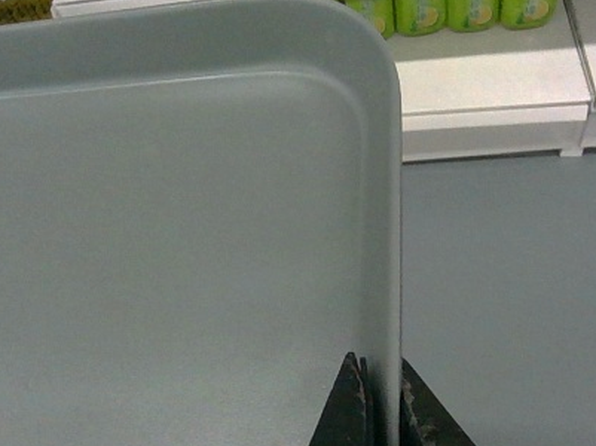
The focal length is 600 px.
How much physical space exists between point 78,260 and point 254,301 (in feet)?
0.141

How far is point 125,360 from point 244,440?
0.030m

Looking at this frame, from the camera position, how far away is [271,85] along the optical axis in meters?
0.143

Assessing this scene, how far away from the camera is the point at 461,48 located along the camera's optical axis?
1.122 meters

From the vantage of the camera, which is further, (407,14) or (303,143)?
(407,14)

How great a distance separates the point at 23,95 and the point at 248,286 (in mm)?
86

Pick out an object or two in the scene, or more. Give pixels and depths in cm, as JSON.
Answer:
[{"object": "silver tray", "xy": [95, 287], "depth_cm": 12.6}]

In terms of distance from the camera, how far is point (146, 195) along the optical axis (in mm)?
136

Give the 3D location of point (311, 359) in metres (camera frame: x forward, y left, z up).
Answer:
(0.106, -0.002, -0.025)

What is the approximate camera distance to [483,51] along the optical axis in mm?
1106

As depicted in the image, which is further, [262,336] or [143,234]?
[143,234]

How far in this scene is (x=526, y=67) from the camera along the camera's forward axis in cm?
106.2

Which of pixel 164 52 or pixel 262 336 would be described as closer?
pixel 262 336

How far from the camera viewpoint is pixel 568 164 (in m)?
1.122

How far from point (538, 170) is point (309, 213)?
1106 mm

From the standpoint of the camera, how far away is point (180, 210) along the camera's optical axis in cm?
13.3

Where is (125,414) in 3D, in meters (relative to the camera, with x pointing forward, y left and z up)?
(0.109, 0.031, -0.035)

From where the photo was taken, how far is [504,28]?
112.9cm
